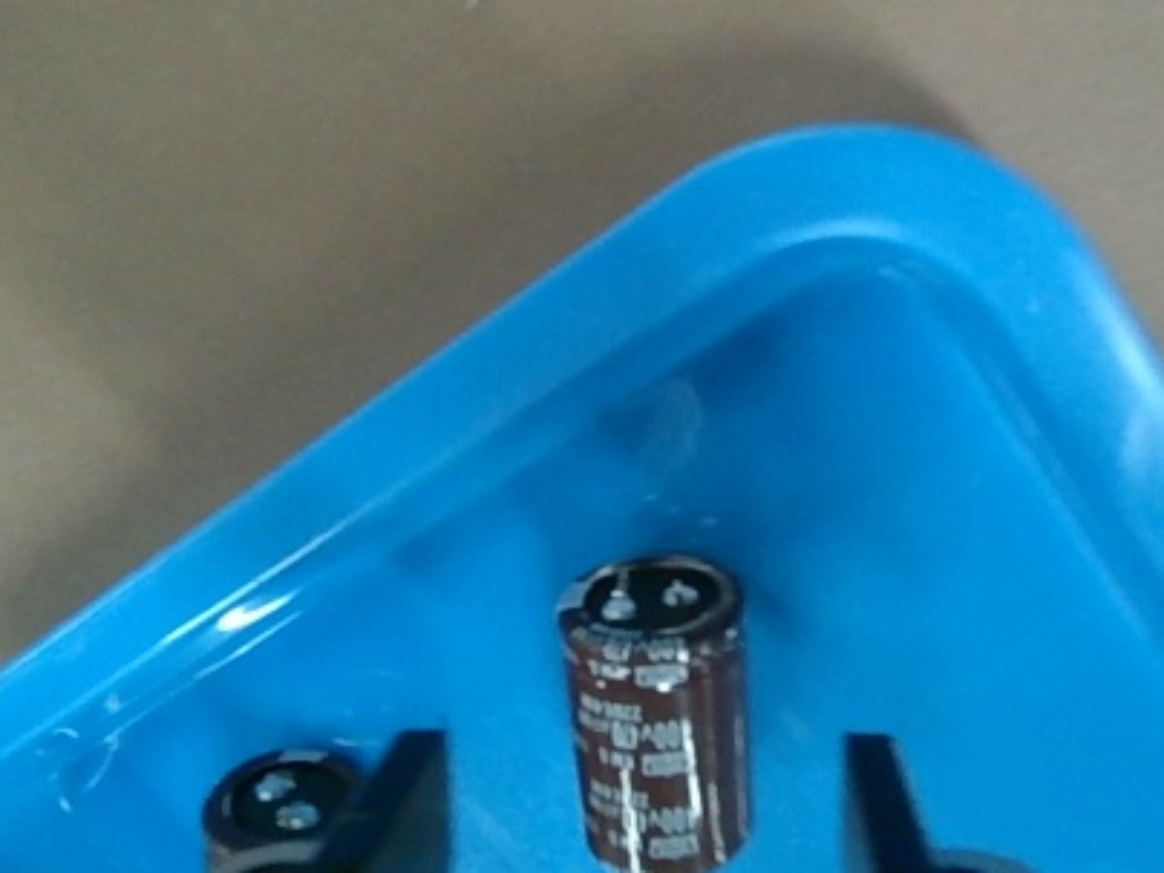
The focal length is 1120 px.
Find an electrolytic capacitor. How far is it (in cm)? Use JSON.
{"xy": [655, 718], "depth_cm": 15.0}
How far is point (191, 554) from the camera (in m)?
0.171
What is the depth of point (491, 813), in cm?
21.7
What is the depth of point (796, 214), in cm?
13.6
